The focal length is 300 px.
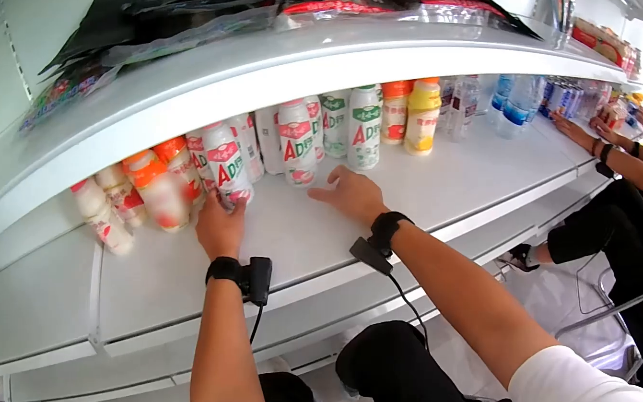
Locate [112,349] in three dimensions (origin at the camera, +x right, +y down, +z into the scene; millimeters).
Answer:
(-370, 245, 367)

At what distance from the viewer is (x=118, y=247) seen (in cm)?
46.6

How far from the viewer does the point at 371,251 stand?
0.437 metres

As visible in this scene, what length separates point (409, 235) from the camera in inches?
15.24

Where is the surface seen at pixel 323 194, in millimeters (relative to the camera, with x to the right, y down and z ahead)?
(3, -11, 502)

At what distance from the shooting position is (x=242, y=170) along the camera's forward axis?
0.506 m

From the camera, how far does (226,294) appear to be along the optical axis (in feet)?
1.169

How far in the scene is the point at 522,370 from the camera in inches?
7.31

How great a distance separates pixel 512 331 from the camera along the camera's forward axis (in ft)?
0.763

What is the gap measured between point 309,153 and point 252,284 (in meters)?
0.246

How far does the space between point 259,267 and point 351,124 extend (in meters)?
0.301

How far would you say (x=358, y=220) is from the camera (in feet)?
1.479

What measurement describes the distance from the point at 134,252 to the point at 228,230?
0.214 meters

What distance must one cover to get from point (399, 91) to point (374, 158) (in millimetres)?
151

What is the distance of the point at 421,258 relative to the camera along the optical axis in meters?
0.368

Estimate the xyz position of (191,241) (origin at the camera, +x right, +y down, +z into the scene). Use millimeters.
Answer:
(-242, 71, 506)
